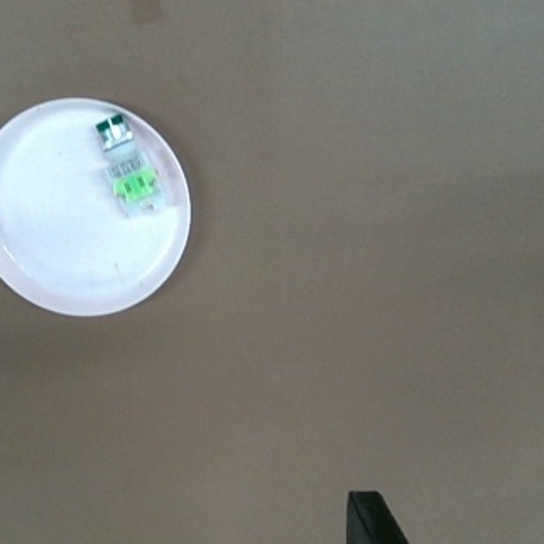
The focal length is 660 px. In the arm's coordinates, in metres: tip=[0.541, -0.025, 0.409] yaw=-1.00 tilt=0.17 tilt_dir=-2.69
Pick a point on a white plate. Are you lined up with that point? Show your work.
White plate: pixel (43, 244)
Going straight down, the gripper lands at: (196, 210)
Gap right in the picture ≈ -0.135 m
Gap up in the picture ≈ -0.026 m
Picture right, in the arm's axes = (cos(yaw), sin(yaw)) = (cos(-1.00), sin(-1.00)) = (0.540, -0.841)
Picture up, in the arm's axes = (-sin(yaw), cos(yaw)) = (0.841, 0.540)
Move = gap right × picture right + gap up × picture up = -0.135 × (0.540, -0.841) + (-0.026) × (0.841, 0.540) = (-0.095, 0.099) m
New position = tip + move = (0.541, -0.025) + (-0.095, 0.099) = (0.446, 0.074) m
Length of the move = √((-0.095)² + 0.099²) = 0.137 m
Lined up (within 0.02 m)? 0.137 ≥ 0.02, so no
